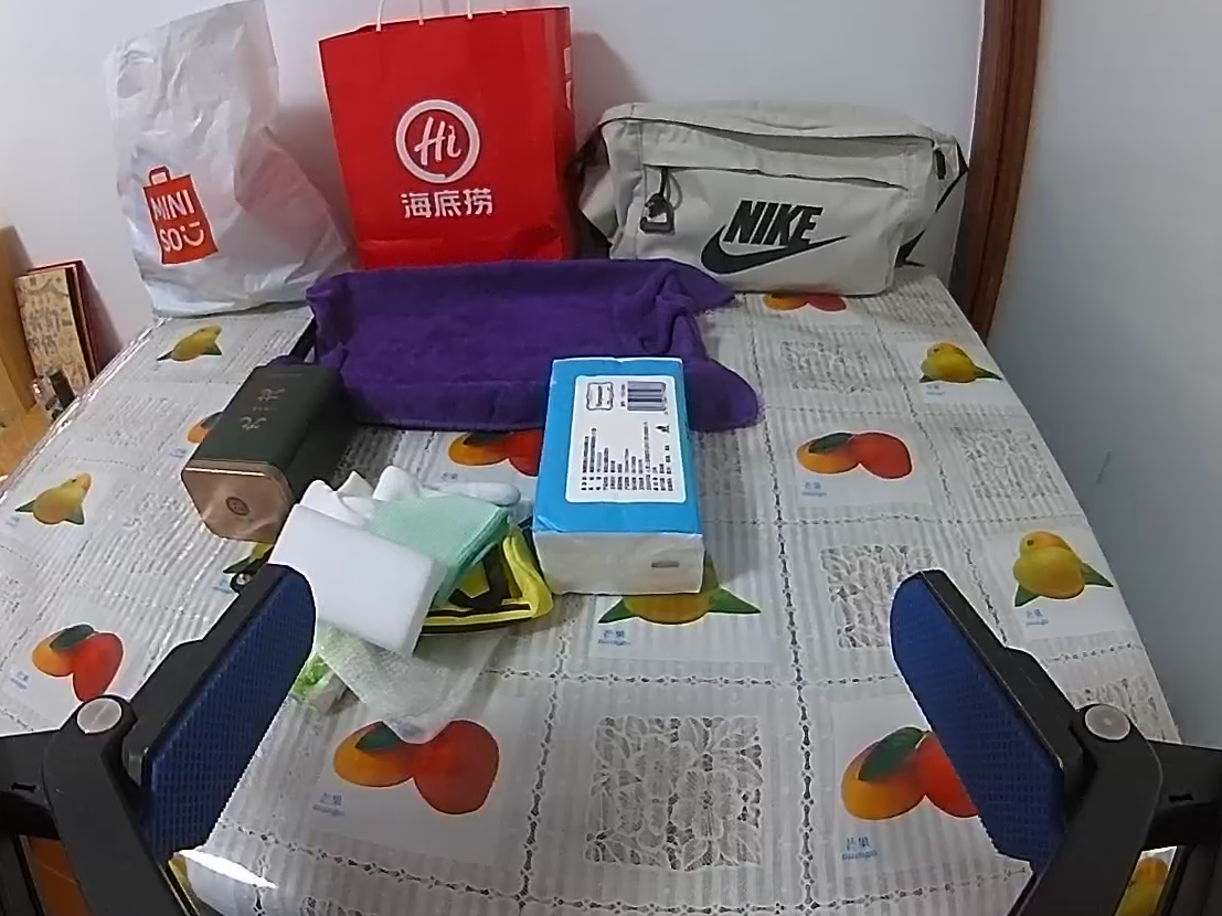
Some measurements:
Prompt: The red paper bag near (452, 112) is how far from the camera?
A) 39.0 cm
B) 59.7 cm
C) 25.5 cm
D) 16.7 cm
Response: B

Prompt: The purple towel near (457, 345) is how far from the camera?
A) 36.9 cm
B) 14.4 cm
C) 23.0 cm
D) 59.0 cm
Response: D

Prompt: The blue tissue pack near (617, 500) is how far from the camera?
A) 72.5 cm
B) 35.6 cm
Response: B

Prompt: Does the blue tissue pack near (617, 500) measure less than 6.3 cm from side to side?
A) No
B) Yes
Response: A

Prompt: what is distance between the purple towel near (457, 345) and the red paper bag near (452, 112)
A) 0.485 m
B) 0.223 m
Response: B

